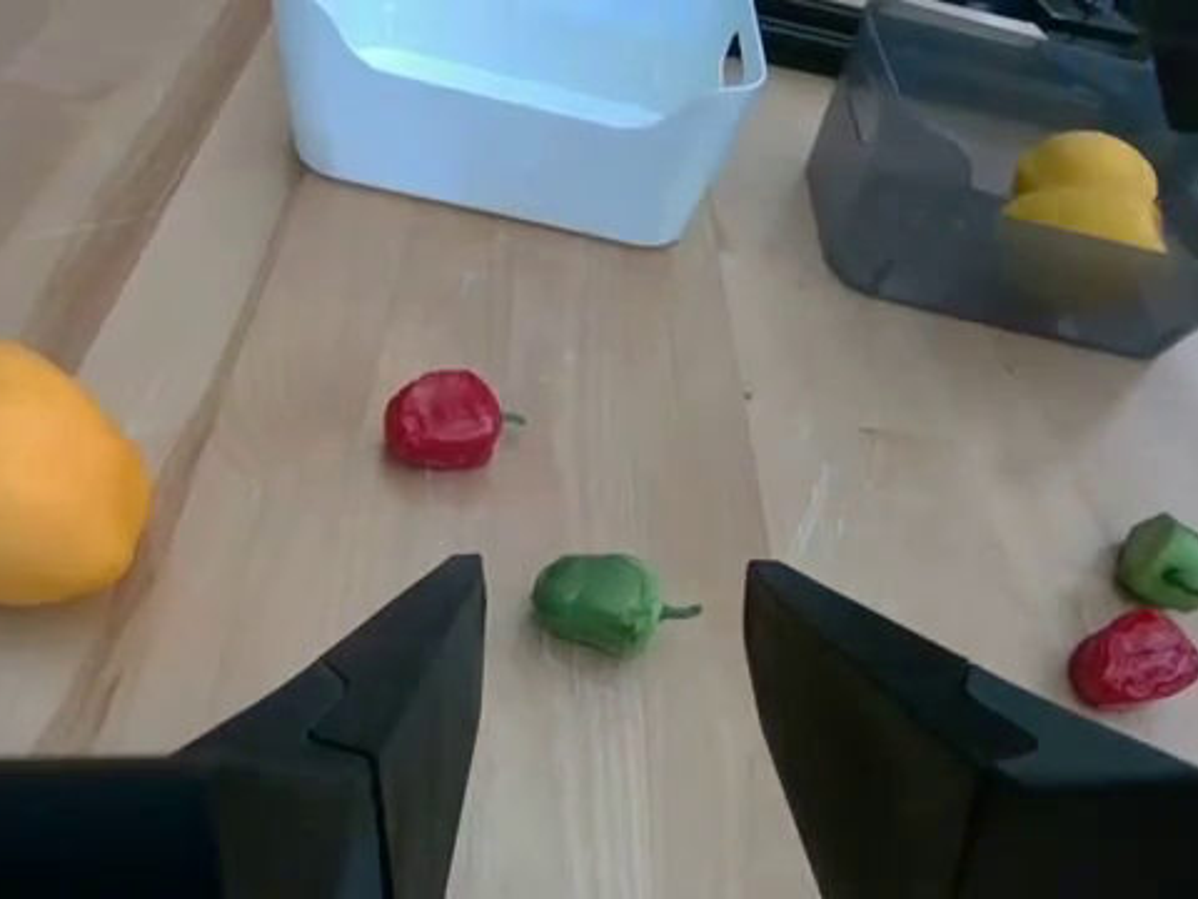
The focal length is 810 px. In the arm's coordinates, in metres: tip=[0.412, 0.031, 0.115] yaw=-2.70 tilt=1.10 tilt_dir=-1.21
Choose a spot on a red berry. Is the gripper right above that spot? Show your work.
Red berry: at (445, 418)
Going straight down, the gripper lands at: (508, 859)
Offset right in the image ≈ -0.026 m
Offset up in the image ≈ 0.122 m
Image right, in the arm's axes = (cos(yaw), sin(yaw)) = (cos(-2.70), sin(-2.70)) = (-0.904, -0.427)
Image up, in the arm's axes = (-sin(yaw), cos(yaw)) = (0.427, -0.904)
Move = offset right · image right + offset up · image up = -0.026 · (-0.904, -0.427) + 0.122 · (0.427, -0.904) = (0.076, -0.099) m
New position = tip + move = (0.412, 0.031) + (0.076, -0.099) = (0.488, -0.068) m
Length of the move = √(0.076² + (-0.099)²) = 0.125 m
Lined up (within 0.02 m)? 0.125 ≥ 0.02, so no
